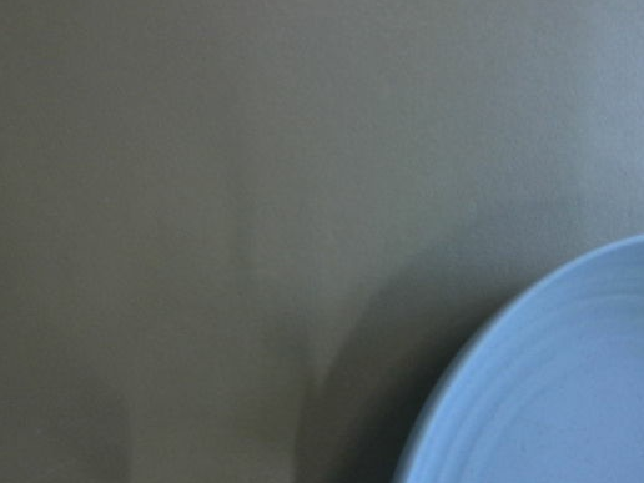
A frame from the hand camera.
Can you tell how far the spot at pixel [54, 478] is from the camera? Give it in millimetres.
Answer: Depth: 159 millimetres.
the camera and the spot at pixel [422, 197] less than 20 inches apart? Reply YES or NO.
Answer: YES
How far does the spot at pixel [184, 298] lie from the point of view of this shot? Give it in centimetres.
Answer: Roughly 17.3 centimetres from the viewpoint.
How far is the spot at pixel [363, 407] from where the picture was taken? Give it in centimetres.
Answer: Close to 19.0 centimetres.
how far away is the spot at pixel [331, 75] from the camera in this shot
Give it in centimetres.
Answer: About 19.2 centimetres.
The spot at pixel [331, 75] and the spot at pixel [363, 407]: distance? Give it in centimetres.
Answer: Roughly 10.9 centimetres.
